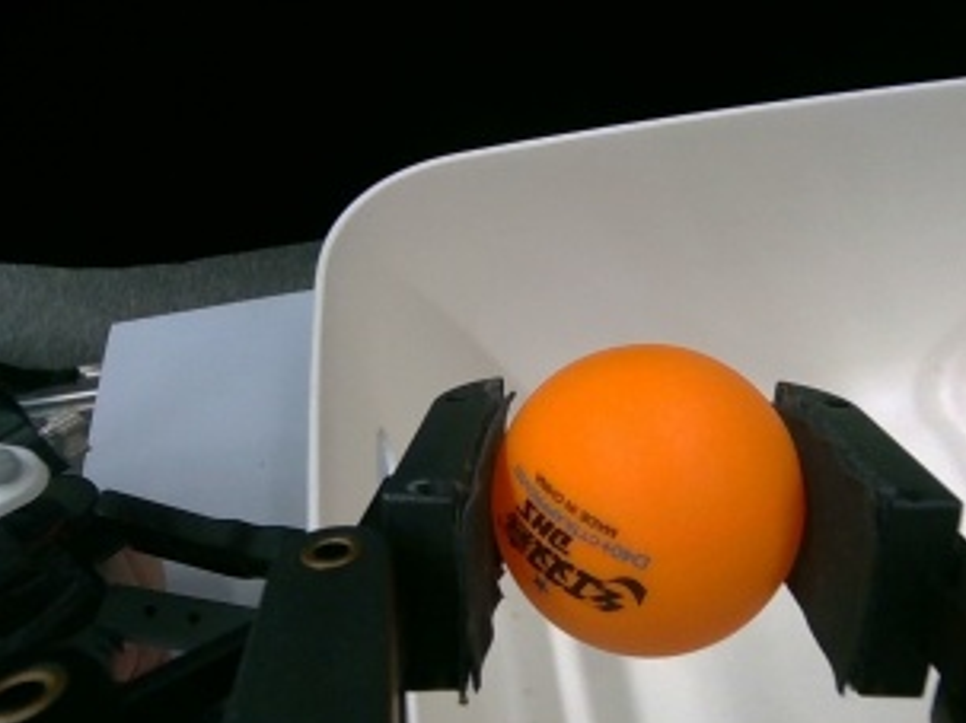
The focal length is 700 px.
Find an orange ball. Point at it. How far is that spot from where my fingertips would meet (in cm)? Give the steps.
Where the fingertips would meet: at (624, 422), depth ~ 11.2 cm
Orange ball: at (648, 488), depth ~ 7.7 cm
Forward = object depth - fingertip depth = 7.7 - 11.2 = -3.5 cm
Right of the fingertips ~ 0.0 cm
Down from the fingertips ~ 0.5 cm
Straight-line distance = sqrt(forward**2 + right**2 + down**2) = sqrt((-3.5)**2 + 0.0**2 + 0.5**2) = 3.5 cm
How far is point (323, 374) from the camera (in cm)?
13.9
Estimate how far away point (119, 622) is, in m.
0.163
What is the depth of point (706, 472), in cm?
7.9
